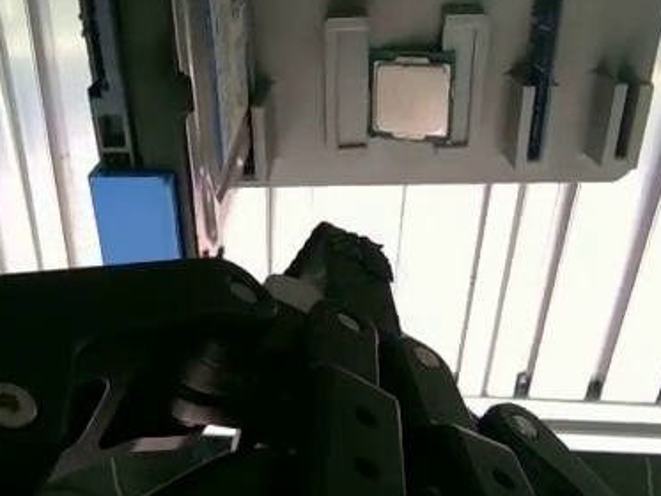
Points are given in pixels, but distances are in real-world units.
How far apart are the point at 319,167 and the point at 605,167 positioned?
0.121 meters

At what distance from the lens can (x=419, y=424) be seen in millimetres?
109

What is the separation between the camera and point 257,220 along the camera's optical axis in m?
0.346

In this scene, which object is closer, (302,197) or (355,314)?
(355,314)

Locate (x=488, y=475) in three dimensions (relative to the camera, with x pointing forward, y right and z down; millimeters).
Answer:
(92, 21, 30)

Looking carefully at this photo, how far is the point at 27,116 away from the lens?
0.324 meters

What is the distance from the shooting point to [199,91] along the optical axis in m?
0.174

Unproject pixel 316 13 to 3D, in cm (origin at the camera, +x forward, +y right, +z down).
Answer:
(29.6, -0.6, -9.5)

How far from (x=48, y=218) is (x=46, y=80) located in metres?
0.068

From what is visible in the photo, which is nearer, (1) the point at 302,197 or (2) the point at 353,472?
(2) the point at 353,472

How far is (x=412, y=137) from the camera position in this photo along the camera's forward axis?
0.311 metres

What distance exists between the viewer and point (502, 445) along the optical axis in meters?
0.114

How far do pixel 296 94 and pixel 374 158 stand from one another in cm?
4.5

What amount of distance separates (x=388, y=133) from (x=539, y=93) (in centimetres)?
6.3

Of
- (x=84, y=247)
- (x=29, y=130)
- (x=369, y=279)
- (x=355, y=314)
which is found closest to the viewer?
(x=355, y=314)

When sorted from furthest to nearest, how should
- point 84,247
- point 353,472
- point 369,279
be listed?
1. point 84,247
2. point 369,279
3. point 353,472

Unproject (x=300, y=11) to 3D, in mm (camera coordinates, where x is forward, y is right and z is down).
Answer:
(296, -13, -96)

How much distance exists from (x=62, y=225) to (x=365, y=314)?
0.839 feet

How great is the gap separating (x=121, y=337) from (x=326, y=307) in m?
0.040

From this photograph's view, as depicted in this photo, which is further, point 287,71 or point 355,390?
point 287,71

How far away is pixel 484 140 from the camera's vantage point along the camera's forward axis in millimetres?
318

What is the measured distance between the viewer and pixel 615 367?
0.382m

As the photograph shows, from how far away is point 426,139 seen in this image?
12.18 inches
